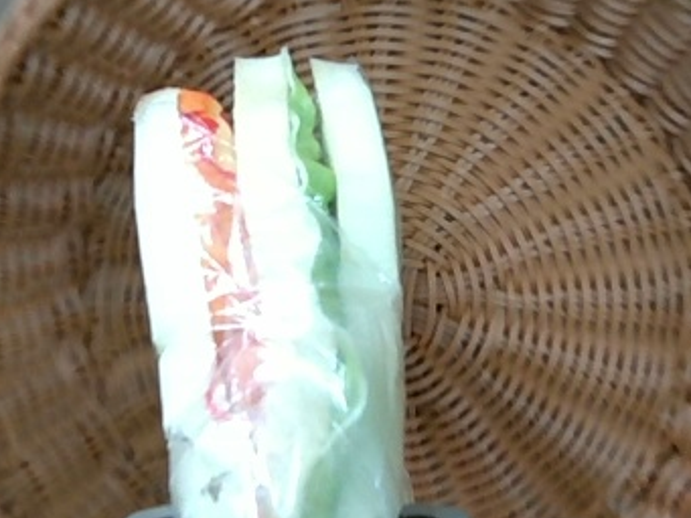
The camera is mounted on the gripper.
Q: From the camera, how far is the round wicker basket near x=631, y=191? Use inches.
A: 10.3
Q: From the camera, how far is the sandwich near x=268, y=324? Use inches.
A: 5.3
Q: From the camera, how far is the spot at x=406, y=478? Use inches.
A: 5.4
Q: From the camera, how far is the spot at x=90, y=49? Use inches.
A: 10.1
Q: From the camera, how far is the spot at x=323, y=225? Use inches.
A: 5.9
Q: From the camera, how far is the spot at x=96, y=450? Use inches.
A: 11.4
